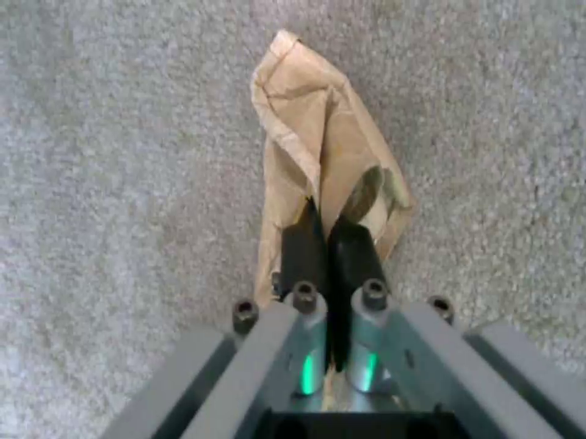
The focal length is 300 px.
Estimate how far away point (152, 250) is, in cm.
15.7
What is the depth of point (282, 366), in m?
0.07
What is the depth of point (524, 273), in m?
0.14
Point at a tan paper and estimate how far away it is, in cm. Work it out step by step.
Location: (328, 154)
Endpoints: (264, 168), (398, 166)
Apparent size = sqrt((398 - 264)^2 + (168 - 166)^2) = 134 px
True size ≈ 5.8 cm
Distance = focal length * true size / apparent size = 300 * 5.8 / 134 = 13.0 cm
